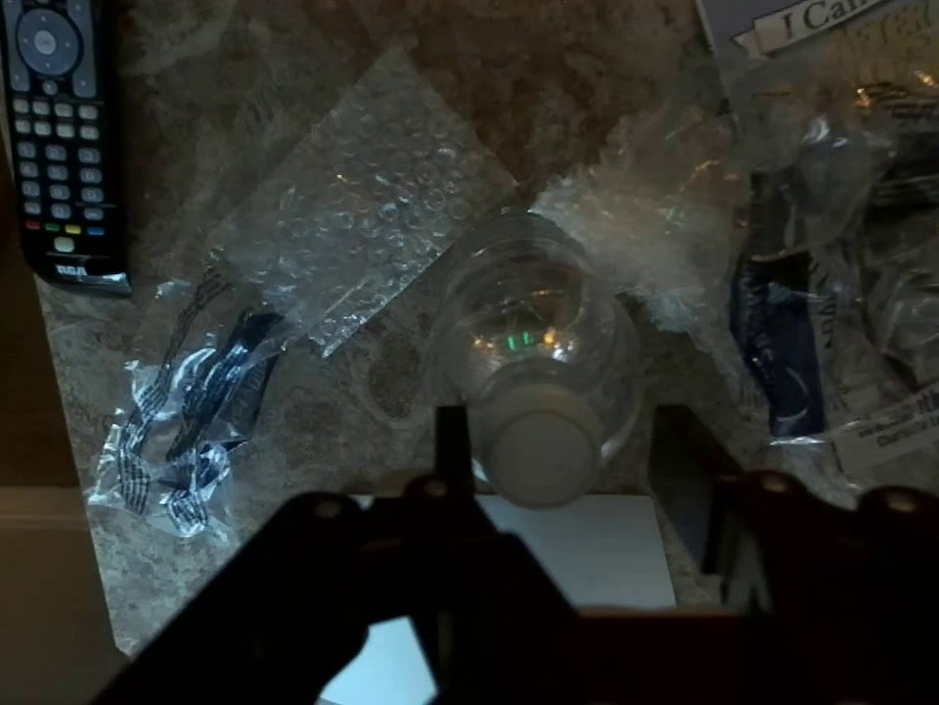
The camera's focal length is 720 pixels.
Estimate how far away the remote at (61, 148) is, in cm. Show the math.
True size ~ 5.2 cm
Opposite edges: (8, 152), (119, 144)
Size in the image = sqrt((119 - 8)**2 + (152 - 144)**2) = 111 px
Depth = focal length * true size / size in the image = 720 * 5.2 / 111 = 33.7 cm
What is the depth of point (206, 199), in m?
0.348
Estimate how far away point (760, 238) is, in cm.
25.2
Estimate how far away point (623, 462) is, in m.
0.378
